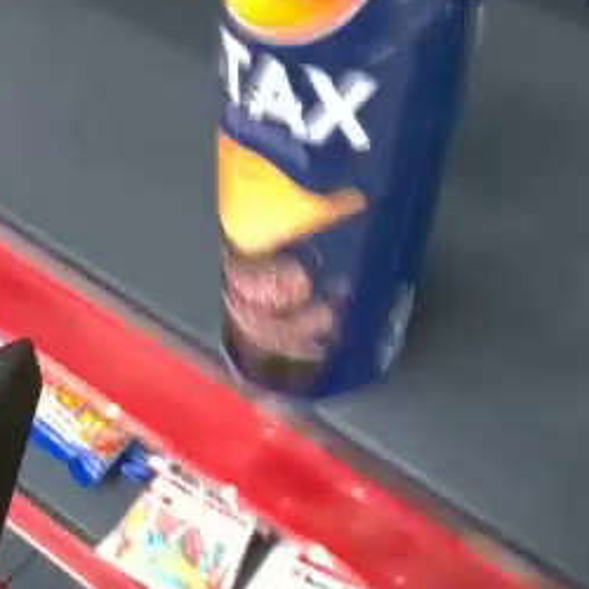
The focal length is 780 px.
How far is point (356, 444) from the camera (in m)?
0.26
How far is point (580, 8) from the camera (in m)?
0.42
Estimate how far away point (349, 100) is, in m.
0.15
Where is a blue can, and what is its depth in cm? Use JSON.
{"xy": [335, 182], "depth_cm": 16.8}
